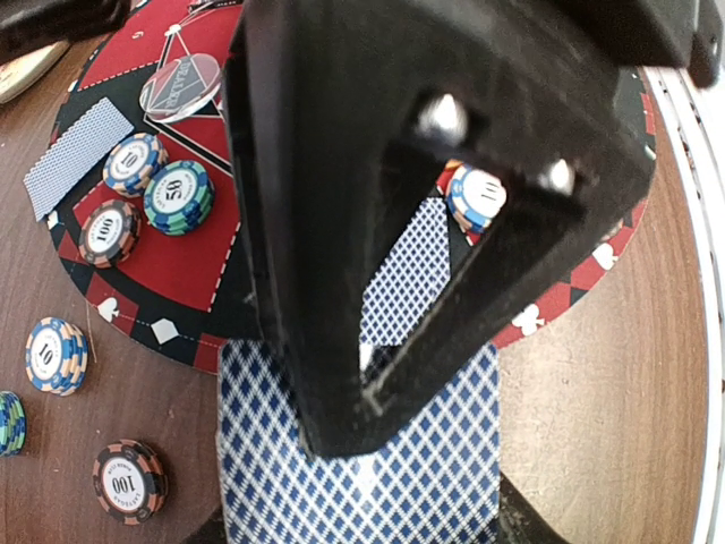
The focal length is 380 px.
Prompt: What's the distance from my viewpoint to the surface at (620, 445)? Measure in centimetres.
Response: 14.5 cm

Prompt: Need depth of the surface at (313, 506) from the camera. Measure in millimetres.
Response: 64 mm

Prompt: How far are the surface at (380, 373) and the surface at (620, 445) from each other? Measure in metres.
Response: 0.152 m

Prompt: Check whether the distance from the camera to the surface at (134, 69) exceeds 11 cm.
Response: yep

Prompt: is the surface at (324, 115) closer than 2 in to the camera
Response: yep

